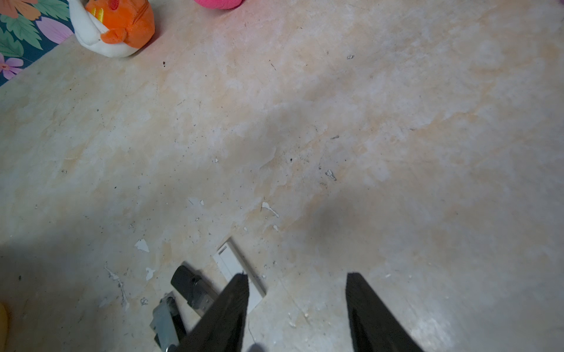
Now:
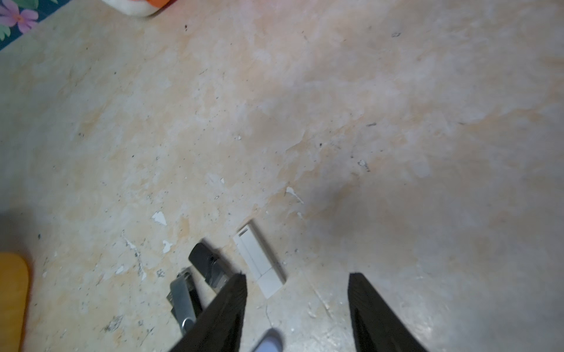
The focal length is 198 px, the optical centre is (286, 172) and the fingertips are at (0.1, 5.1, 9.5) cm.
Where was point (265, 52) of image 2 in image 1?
[237, 81]
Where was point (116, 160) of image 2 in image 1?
[99, 192]
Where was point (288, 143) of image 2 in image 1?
[261, 160]
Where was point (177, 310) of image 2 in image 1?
[160, 337]
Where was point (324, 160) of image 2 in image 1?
[295, 173]
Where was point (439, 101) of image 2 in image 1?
[391, 111]
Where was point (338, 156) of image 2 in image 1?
[307, 168]
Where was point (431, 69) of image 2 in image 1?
[382, 84]
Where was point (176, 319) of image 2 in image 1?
[159, 347]
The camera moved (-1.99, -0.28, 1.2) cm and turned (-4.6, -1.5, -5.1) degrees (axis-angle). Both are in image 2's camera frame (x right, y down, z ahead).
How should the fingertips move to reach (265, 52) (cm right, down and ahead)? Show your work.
Same point in image 1: (237, 81)
Lens distortion: small, but non-square pixels can throw off triangulation
Depth by eye ≈ 21.6 cm
Right of the camera ≈ -2.3 cm
Down from the camera ≈ -12.3 cm
From the fingertips = (right, down, depth) - fingertips = (-2.3, -12.3, 21.6) - (0.1, 5.1, 9.5) = (-2.4, -17.4, 12.1) cm
If I closed now, would that point be between the fingertips? no
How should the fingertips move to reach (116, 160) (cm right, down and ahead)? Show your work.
Same point in image 1: (99, 192)
Lens distortion: small
Without the rotation = (99, 192) rotated by (4.6, 1.5, 5.1) degrees = (109, 160)
Parallax in x = 109 - 116 = -7 px, too small to triangulate
Depth by eye ≈ 23.7 cm
Right of the camera ≈ -20.5 cm
Down from the camera ≈ -1.4 cm
From the fingertips = (right, down, depth) - fingertips = (-20.5, -1.4, 23.7) - (0.1, 5.1, 9.5) = (-20.6, -6.5, 14.2) cm
If I closed now, would that point be between the fingertips? no
